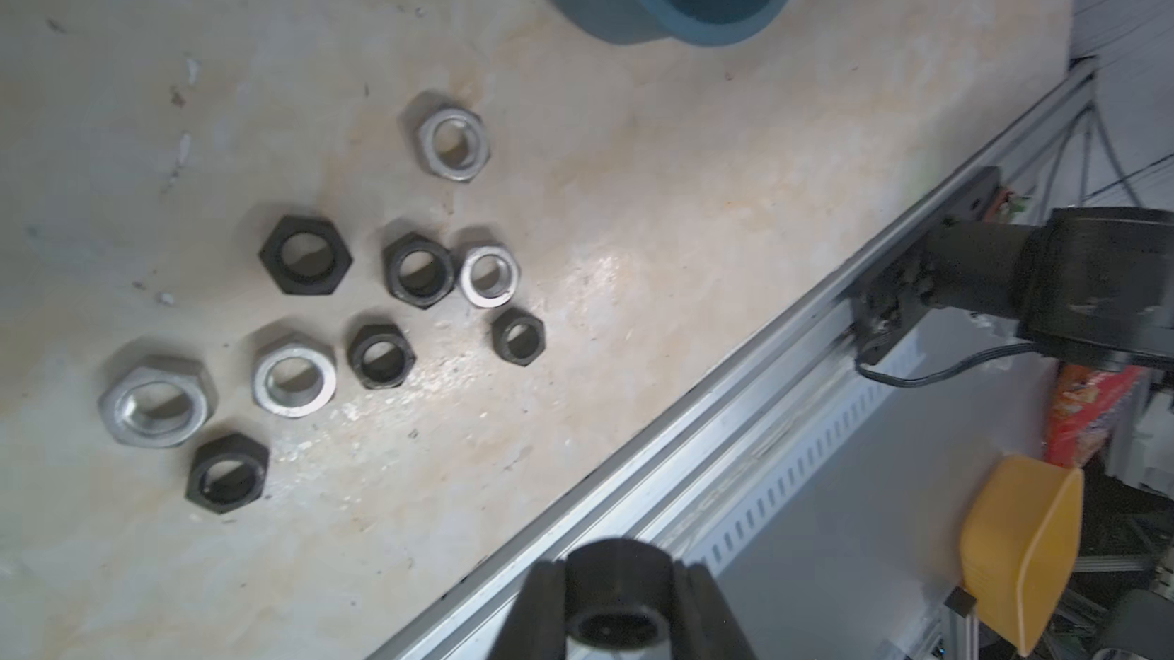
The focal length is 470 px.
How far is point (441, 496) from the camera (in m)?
0.210
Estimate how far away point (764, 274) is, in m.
0.290
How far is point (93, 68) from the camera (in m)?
0.128
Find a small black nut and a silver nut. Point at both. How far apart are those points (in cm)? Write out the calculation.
Small black nut: at (383, 373), depth ≈ 17.9 cm
Silver nut: at (156, 405), depth ≈ 14.8 cm
Difference in the image plane ≈ 5.7 cm
Depth difference = 17.9 − 14.8 = 3.1 cm
Total distance = √(difference in the image plane² + depth difference²) = √(5.7² + 3.1²) = 6.5 cm
